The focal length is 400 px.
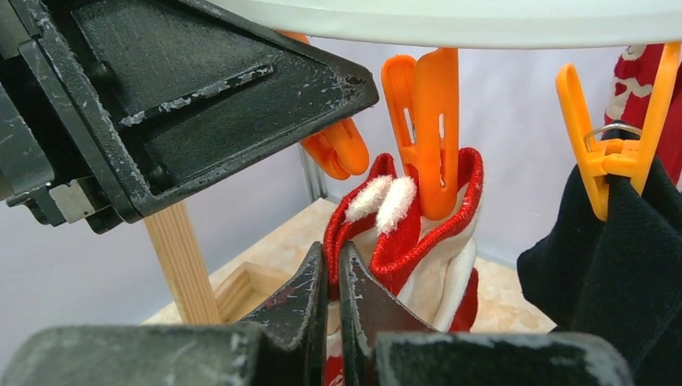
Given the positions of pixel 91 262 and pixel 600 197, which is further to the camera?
pixel 91 262

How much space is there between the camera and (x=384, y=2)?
0.101 meters

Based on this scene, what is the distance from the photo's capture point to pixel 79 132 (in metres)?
0.096

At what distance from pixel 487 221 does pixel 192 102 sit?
0.596 meters

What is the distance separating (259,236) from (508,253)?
47.2cm

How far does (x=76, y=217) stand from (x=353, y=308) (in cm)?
6.9

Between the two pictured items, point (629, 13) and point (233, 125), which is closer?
point (629, 13)

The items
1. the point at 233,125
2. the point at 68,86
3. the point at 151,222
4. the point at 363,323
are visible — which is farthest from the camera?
the point at 151,222

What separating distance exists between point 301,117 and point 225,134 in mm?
23

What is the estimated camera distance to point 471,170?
0.436 ft

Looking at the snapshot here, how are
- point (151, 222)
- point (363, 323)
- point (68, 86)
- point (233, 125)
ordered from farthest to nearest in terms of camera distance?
point (151, 222), point (233, 125), point (68, 86), point (363, 323)

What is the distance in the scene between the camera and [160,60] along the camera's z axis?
0.363 feet

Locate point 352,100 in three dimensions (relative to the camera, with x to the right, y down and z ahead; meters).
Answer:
(0.004, -0.030, 0.128)

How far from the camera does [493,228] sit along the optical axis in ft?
2.077

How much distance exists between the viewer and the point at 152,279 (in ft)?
2.209

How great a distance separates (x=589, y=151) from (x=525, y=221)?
51.9 cm

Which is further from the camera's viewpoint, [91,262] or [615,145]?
[91,262]

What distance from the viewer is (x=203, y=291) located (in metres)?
0.515

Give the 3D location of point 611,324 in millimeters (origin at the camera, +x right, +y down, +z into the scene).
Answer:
(86, 42, 124)

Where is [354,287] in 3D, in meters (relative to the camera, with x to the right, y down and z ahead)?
(0.003, 0.023, 0.098)

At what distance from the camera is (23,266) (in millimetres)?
533

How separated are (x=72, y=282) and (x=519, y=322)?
63.3cm

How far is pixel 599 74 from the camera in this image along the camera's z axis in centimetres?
44.2
